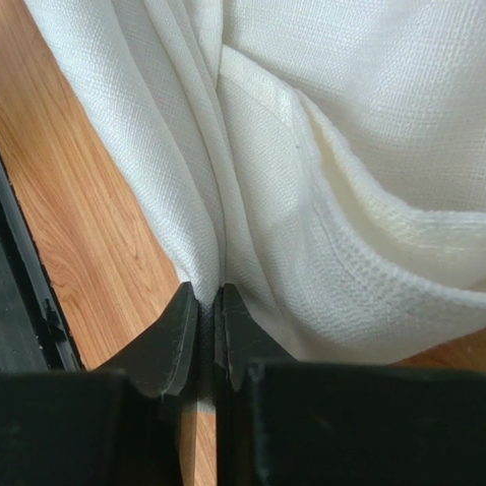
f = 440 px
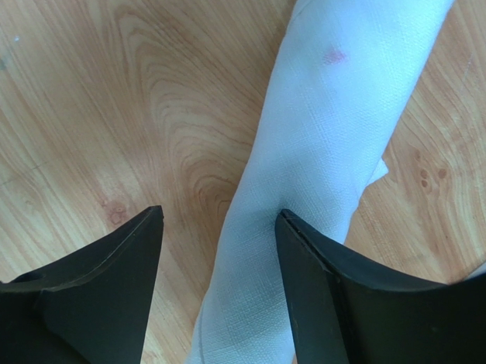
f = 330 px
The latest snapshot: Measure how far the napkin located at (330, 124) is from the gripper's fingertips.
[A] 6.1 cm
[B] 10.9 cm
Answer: [A] 6.1 cm
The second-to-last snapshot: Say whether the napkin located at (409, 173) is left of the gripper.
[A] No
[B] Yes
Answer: [A] No
